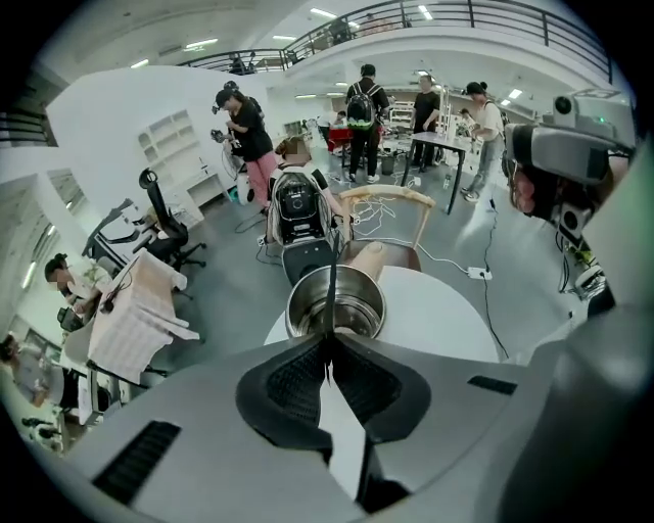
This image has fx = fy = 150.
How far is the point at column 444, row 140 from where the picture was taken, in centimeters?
The point at column 444, row 140 sits about 130.9 centimeters away.

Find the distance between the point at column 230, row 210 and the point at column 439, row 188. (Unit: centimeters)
Estimated: 354.8 centimeters.

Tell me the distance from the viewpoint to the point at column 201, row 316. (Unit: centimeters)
About 118.6 centimeters.

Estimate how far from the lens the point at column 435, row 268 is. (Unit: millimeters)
Its depth is about 1123 millimeters.

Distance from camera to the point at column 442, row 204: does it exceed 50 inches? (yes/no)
yes

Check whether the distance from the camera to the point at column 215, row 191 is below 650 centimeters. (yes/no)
yes

